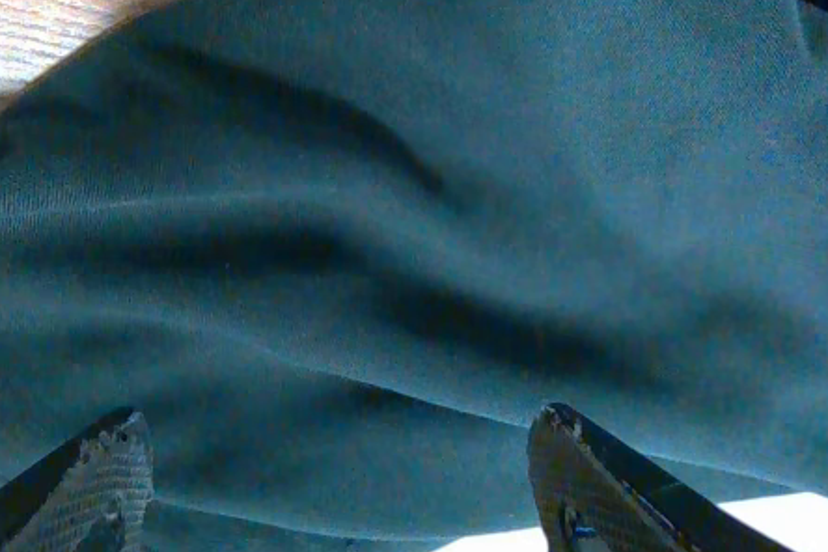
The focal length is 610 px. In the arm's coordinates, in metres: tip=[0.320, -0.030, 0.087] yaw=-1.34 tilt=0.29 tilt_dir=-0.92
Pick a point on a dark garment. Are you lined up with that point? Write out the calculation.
Dark garment: at (493, 166)
Where the gripper would land: (259, 236)
Gap right in the picture ≈ 0.077 m
Gap up in the picture ≈ 0.015 m
Picture right, in the arm's axes = (cos(yaw), sin(yaw)) = (cos(-1.34), sin(-1.34)) = (0.229, -0.973)
Picture up, in the arm's axes = (-sin(yaw), cos(yaw)) = (0.973, 0.229)
Move = gap right × picture right + gap up × picture up = 0.077 × (0.229, -0.973) + 0.015 × (0.973, 0.229) = (0.032, -0.071) m
New position = tip + move = (0.320, -0.030) + (0.032, -0.071) = (0.352, -0.101) m
Distance to move = √(0.032² + (-0.071)²) = 0.078 m
Lined up (within 0.02 m)? 0.078 ≥ 0.02, so no
